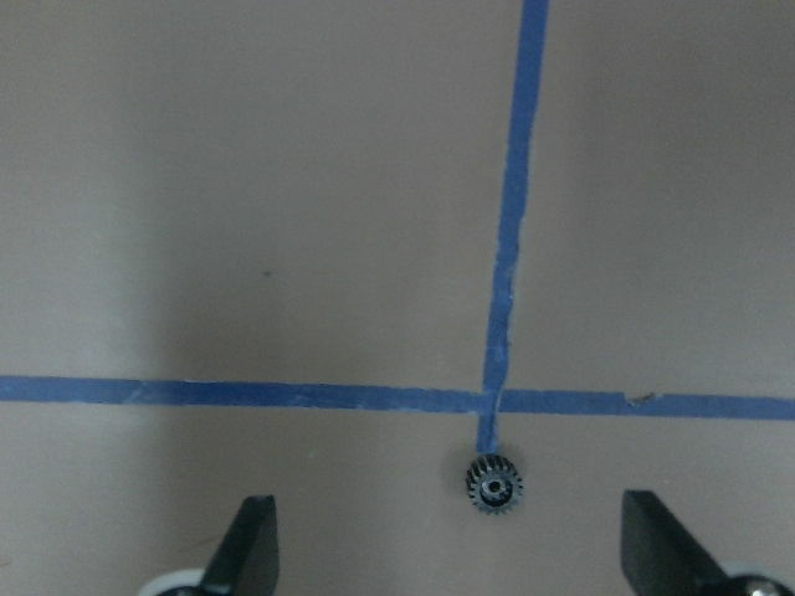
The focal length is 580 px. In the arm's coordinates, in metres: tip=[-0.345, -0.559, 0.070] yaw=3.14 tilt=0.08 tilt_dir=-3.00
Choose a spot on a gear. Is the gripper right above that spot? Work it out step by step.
Gear: at (495, 487)
Going straight down, the gripper lands at: (419, 424)
Gap right in the image ≈ 0.030 m
Gap up in the image ≈ -0.027 m
Image right, in the arm's axes = (cos(yaw), sin(yaw)) = (cos(3.14), sin(3.14)) = (-1.000, 0.002)
Image up, in the arm's axes = (-sin(yaw), cos(yaw)) = (-0.002, -1.000)
Move = gap right × image right + gap up × image up = 0.030 × (-1.000, 0.002) + (-0.027) × (-0.002, -1.000) = (-0.030, 0.027) m
Goal = tip + move = (-0.345, -0.559) + (-0.030, 0.027) = (-0.375, -0.532) m
Length of the move = √((-0.030)² + 0.027²) = 0.040 m
Lined up (within 0.02 m)? 0.040 ≥ 0.02, so no
